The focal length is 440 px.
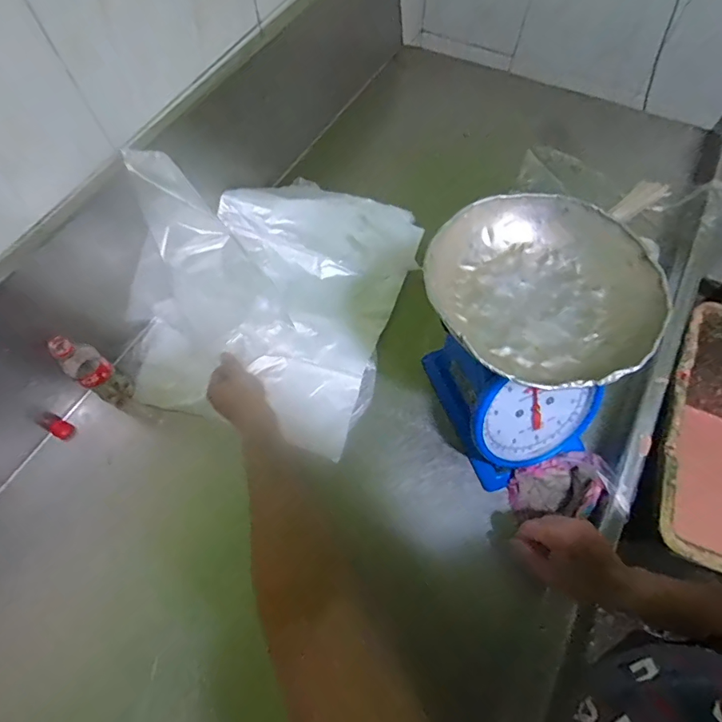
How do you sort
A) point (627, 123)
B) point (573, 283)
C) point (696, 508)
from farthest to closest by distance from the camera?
point (696, 508) → point (627, 123) → point (573, 283)

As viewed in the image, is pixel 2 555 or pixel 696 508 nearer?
pixel 2 555

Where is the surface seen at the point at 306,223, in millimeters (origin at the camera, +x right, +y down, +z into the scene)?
(-113, -284, 914)

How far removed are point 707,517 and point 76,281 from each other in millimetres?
1581

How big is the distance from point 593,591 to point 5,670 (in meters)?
0.832

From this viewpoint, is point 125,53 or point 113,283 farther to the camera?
point 113,283

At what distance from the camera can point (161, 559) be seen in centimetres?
79.0

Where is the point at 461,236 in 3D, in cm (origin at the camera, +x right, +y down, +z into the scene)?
(12.7, -15.8, 56.2)

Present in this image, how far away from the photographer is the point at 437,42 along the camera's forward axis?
5.097 feet

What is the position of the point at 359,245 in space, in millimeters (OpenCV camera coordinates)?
(-4, -236, 906)

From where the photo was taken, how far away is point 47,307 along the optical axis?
2.573 ft

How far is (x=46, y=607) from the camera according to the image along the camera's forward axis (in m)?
0.691

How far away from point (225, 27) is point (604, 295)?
31.33 inches

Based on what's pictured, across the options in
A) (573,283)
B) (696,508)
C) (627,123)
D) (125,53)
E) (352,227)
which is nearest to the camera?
(573,283)

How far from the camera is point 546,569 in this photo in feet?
1.877

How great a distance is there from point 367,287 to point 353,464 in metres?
0.351

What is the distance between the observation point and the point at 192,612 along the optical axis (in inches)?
30.64

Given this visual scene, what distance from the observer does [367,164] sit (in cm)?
144.5

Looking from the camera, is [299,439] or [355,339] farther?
[355,339]

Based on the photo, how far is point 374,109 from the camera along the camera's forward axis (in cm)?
134.9

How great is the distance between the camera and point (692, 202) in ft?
3.119

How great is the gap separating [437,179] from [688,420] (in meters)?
0.979

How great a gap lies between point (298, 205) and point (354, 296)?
0.769ft
